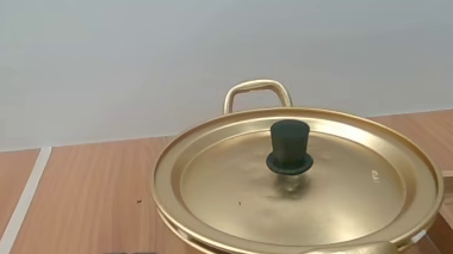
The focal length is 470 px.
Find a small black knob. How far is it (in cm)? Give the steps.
Location: (291, 144)
Edges: (289, 119), (289, 175)
Size in pixels = 175 - 119 = 56 px
Actual size ≈ 3.3 cm
Depth = focal length · actual size / size in pixels = 470 · 3.3 / 56 = 27.7 cm
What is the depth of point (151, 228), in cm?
37.1
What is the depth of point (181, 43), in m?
0.45
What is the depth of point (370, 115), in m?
0.50
